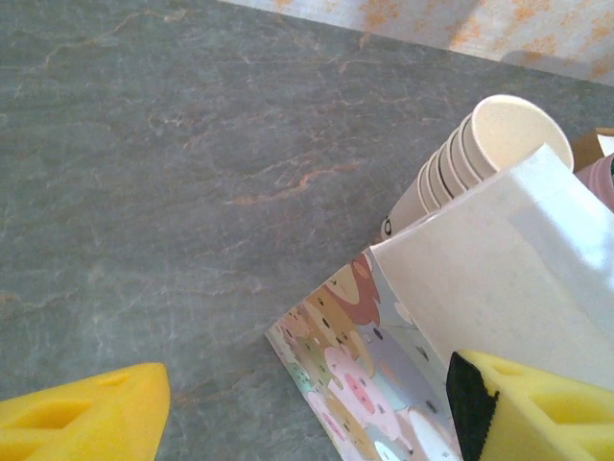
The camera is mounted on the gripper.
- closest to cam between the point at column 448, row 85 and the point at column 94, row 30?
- Of the point at column 448, row 85 and the point at column 94, row 30, the lower depth value goes to the point at column 94, row 30.
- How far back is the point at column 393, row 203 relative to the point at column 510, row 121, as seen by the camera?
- The depth of the point at column 393, row 203 minus the depth of the point at column 510, row 121 comes out to 0.180 m.
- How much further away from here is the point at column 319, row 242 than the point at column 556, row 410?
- The extra depth of the point at column 319, row 242 over the point at column 556, row 410 is 0.358 m.
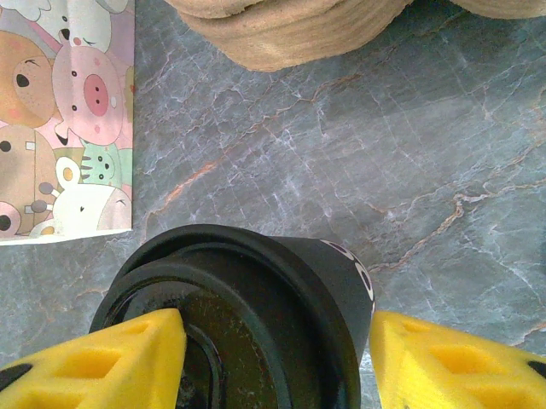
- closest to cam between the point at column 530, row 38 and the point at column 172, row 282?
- Of the point at column 530, row 38 and the point at column 172, row 282, the lower depth value goes to the point at column 172, row 282.
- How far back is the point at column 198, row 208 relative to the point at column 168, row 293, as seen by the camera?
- The depth of the point at column 198, row 208 minus the depth of the point at column 168, row 293 comes out to 0.148 m.
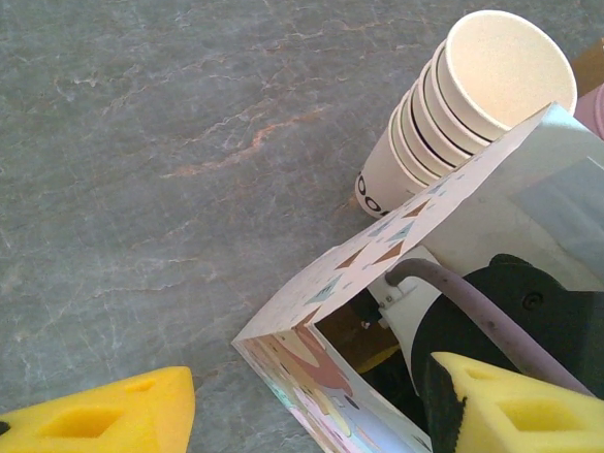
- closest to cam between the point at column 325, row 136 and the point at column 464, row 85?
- Of the point at column 325, row 136 and the point at column 464, row 85, the lower depth value goes to the point at column 464, row 85.
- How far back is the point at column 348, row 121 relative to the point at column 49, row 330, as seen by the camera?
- The depth of the point at column 348, row 121 minus the depth of the point at column 49, row 330 comes out to 0.120 m.
